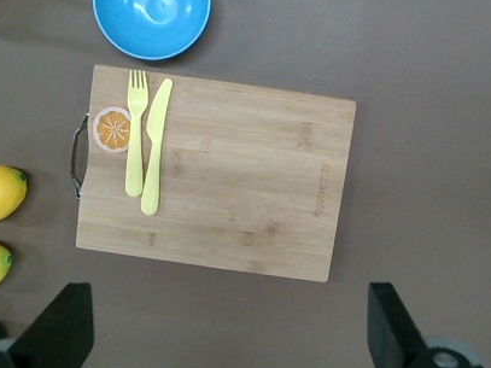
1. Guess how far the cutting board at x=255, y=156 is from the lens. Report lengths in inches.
approximately 23 in
